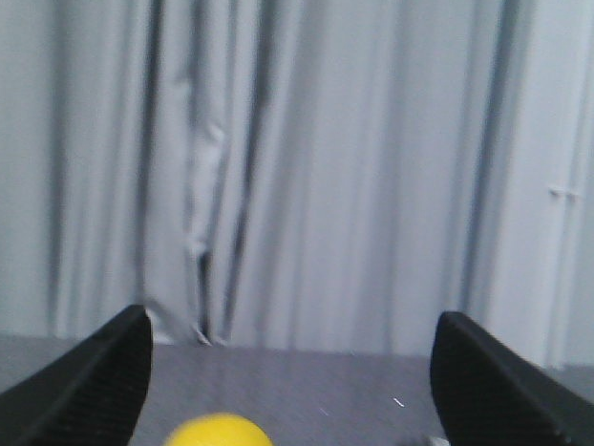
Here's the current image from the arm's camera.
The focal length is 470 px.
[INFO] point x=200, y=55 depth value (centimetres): 66
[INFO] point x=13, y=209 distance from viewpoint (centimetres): 58
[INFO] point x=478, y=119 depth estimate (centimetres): 84
